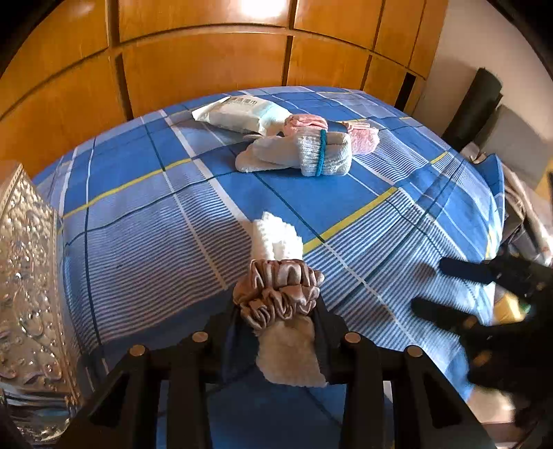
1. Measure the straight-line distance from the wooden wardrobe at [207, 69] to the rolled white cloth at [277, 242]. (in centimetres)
42.4 cm
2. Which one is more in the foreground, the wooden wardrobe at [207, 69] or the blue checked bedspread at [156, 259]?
The blue checked bedspread
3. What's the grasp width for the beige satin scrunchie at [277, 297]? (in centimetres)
2.9 cm
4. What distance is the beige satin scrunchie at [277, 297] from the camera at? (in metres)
0.092 m
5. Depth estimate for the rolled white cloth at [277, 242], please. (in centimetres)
12.8 cm
